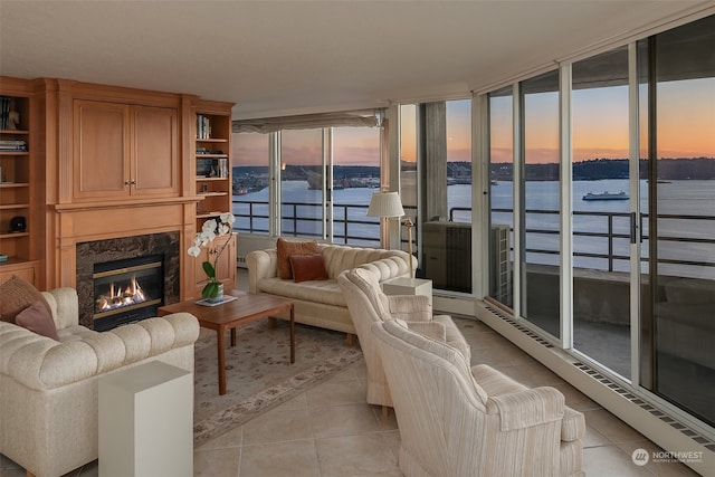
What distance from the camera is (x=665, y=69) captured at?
312 cm

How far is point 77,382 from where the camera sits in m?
2.64

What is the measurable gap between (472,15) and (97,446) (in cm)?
327

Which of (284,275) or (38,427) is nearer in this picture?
(38,427)

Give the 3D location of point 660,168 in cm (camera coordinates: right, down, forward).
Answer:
(185, -43, 318)

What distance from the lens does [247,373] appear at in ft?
14.0

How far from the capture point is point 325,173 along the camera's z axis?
807 cm

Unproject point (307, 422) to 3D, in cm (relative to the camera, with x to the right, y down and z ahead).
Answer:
(-32, 120, 339)

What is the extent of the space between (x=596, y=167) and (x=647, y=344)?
1625 millimetres

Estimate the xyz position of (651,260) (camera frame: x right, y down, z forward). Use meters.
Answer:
(1.83, 0.14, 3.24)

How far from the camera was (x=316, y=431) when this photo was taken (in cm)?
327

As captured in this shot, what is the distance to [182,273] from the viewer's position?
6371 millimetres

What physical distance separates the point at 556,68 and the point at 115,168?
4.51 m

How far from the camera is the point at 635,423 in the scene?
3211 mm

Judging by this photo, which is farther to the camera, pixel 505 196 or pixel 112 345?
pixel 505 196

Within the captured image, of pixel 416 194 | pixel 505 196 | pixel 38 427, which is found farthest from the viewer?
pixel 416 194

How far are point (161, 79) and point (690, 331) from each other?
4928 mm

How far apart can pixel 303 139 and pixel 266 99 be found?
160cm

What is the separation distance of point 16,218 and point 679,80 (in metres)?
5.83

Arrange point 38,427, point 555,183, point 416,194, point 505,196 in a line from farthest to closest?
point 416,194 → point 505,196 → point 555,183 → point 38,427

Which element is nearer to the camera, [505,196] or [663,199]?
[663,199]

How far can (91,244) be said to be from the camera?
5.44 metres

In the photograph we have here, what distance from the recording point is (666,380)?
3.18 meters
